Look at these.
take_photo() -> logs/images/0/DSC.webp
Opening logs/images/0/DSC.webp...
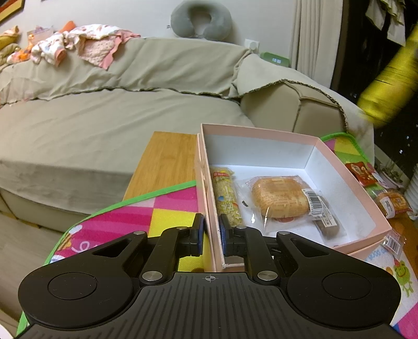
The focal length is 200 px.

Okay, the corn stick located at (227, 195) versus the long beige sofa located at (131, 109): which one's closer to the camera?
That would be the corn stick.
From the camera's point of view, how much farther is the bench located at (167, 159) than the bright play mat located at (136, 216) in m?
About 0.118 m further away.
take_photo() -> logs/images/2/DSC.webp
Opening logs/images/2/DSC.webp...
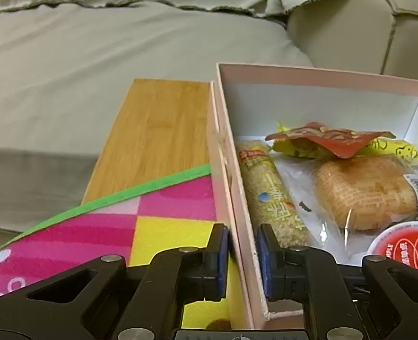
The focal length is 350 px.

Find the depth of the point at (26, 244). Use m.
I'd say 0.208 m.
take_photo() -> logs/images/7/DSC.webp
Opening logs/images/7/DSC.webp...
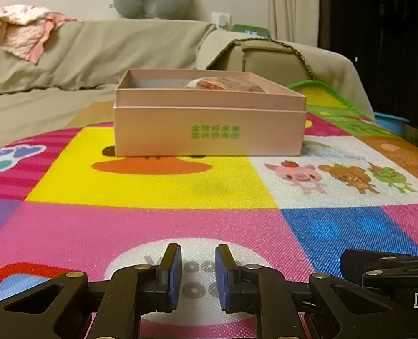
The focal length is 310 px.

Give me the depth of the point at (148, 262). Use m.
That's 0.174 m.
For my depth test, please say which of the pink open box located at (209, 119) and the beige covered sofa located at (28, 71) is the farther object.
I think the beige covered sofa.
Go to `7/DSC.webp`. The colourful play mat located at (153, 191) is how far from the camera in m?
0.255 m, roughly.
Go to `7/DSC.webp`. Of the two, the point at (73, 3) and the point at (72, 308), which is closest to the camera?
Closer: the point at (72, 308)
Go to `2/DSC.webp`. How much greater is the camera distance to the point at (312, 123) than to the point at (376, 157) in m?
The gap is 0.054 m.
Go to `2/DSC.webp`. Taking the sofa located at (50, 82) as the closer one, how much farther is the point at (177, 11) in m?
The point at (177, 11) is 0.271 m farther back.
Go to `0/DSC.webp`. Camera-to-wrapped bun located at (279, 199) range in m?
The depth is 0.211 m.
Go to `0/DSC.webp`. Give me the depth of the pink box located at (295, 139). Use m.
0.291 m from the camera.
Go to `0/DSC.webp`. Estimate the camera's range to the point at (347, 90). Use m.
Its depth is about 0.670 m.
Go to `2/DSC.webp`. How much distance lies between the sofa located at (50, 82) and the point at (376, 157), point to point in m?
Straight line: 0.499 m.
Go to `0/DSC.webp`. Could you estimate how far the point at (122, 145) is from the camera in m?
About 0.481 m.
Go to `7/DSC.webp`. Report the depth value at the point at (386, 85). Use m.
Somewhere near 2.019 m.
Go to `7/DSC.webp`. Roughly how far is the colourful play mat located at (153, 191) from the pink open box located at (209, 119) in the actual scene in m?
They're about 0.104 m apart.
